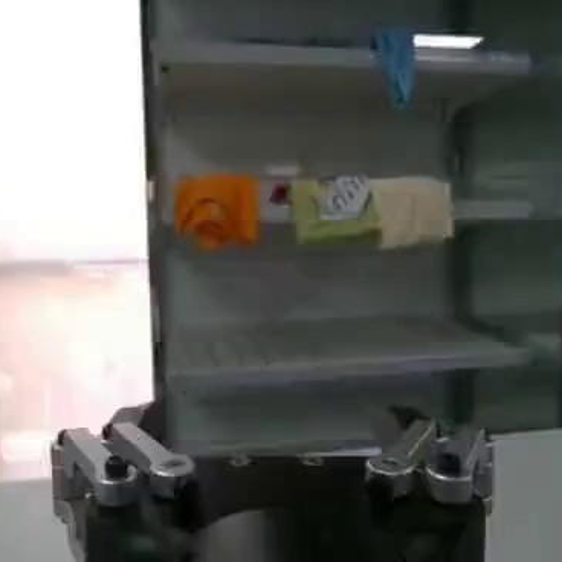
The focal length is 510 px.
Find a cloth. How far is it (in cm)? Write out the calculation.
Location: (216, 199)
Edges: (174, 215), (258, 209)
Size in the image = sqrt((258 - 174)^2 + (215 - 209)^2) = 84 px
Real size ≈ 17.9 cm
Distance from the camera = focal length * real size / size in the image = 510 * 17.9 / 84 = 108.7 cm
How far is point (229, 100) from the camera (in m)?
1.43
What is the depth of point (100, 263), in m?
1.63
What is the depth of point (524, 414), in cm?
151.4
